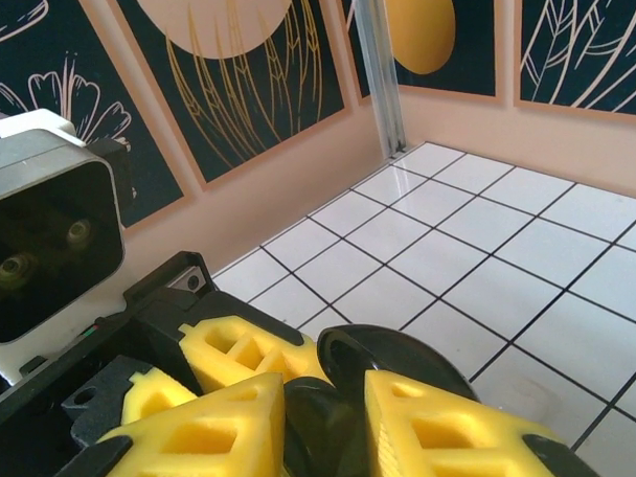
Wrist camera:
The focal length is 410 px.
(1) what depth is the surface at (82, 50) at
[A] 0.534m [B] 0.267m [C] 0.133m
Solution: [A]
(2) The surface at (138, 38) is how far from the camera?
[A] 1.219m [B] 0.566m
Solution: [B]
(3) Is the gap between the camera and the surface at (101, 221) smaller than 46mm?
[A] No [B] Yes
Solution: [A]
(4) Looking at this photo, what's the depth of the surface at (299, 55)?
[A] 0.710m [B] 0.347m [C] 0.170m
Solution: [A]
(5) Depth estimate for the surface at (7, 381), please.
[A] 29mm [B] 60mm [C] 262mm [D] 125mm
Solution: [D]
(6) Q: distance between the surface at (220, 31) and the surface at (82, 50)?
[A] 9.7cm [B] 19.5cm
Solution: [B]
